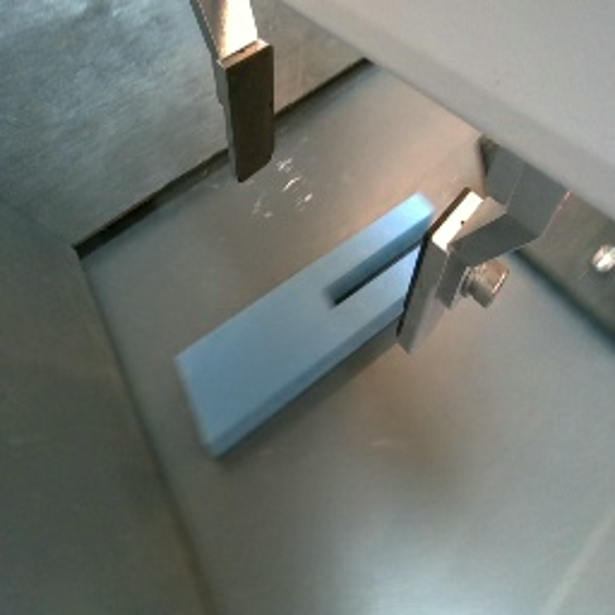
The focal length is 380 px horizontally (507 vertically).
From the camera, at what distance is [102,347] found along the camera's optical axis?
0.615 ft

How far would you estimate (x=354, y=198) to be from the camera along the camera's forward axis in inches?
9.44

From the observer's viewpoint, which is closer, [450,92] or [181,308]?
[450,92]

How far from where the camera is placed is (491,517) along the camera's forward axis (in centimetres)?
15.6

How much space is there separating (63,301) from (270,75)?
13.2 cm

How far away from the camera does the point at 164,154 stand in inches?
9.35

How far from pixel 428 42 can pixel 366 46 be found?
0.014 metres

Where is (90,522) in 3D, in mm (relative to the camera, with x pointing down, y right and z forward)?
(56, -74, 132)

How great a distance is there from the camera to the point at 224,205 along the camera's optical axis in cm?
24.3

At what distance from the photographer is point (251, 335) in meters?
0.183

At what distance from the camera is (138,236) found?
0.769 ft

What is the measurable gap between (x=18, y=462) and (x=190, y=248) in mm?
125

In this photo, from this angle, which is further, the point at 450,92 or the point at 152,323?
the point at 152,323

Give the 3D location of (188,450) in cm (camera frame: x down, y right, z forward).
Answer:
(4.9, -5.2, 17.5)

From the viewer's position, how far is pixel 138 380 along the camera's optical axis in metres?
0.191

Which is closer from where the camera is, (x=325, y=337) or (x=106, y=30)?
(x=325, y=337)

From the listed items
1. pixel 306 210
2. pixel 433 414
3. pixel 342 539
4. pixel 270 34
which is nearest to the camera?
pixel 342 539

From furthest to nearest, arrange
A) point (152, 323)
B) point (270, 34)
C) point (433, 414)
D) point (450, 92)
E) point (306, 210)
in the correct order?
point (270, 34) > point (306, 210) > point (152, 323) > point (433, 414) > point (450, 92)

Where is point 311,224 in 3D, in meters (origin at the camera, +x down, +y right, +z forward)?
(-0.039, 0.007, 0.232)

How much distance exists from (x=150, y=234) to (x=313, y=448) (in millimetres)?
144

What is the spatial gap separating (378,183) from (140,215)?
15.5cm

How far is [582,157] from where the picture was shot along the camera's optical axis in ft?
0.184

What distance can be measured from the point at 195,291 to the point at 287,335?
6.4cm
